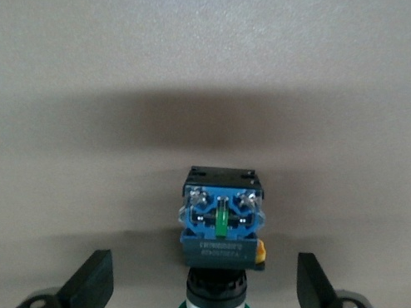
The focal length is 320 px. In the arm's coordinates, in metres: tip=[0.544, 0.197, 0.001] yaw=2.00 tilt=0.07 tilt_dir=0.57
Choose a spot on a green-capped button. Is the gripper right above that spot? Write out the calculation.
Green-capped button: pixel (221, 230)
Where the gripper would land: (208, 260)
Gap right in the image ≈ 0.007 m
Gap up in the image ≈ 0.028 m
Image right, in the arm's axes = (cos(yaw), sin(yaw)) = (cos(2.00), sin(2.00)) = (-0.416, 0.909)
Image up, in the arm's axes = (-sin(yaw), cos(yaw)) = (-0.909, -0.416)
Move = gap right × image right + gap up × image up = 0.007 × (-0.416, 0.909) + 0.028 × (-0.909, -0.416) = (-0.028, -0.005) m
New position = tip + move = (0.544, 0.197) + (-0.028, -0.005) = (0.516, 0.192) m
Distance to move = √((-0.028)² + (-0.005)²) = 0.028 m
Lined up (within 0.02 m)? 0.028 ≥ 0.02, so no
